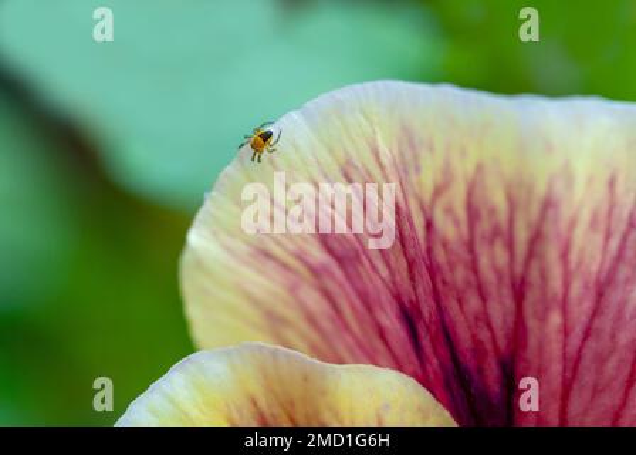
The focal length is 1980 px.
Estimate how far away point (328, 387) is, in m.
0.108
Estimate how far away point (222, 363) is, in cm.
10.9
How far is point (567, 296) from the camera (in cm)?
11.1
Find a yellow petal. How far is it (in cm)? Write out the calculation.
Location: (280, 391)
Edges: (132, 403), (447, 414)
Size in the image = sqrt((447 - 132)^2 + (414 - 403)^2) = 315 px
Physical size ≈ 1.7 cm
Distance from the camera = focal length * physical size / size in the image = 1980 * 1.7 / 315 = 10.7 cm
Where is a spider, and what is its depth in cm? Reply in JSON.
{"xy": [261, 141], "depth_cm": 11.2}
